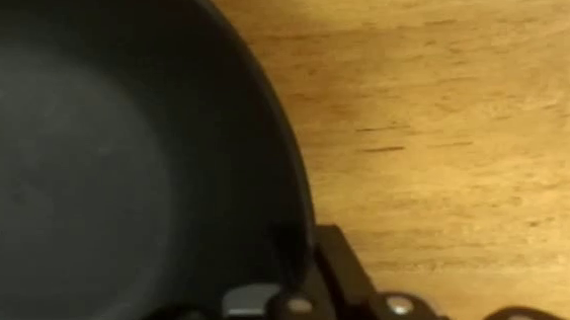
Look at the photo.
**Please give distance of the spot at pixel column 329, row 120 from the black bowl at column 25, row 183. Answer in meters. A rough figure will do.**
0.09 meters

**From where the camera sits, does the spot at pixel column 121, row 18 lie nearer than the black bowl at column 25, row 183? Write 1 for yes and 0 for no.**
1

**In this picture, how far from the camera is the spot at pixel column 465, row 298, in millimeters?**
236 millimeters

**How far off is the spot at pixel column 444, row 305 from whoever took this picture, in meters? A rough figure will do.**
0.24 meters

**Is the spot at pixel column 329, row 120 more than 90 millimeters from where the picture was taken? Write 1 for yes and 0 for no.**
1

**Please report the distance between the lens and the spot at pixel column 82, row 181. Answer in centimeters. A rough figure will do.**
22 centimeters

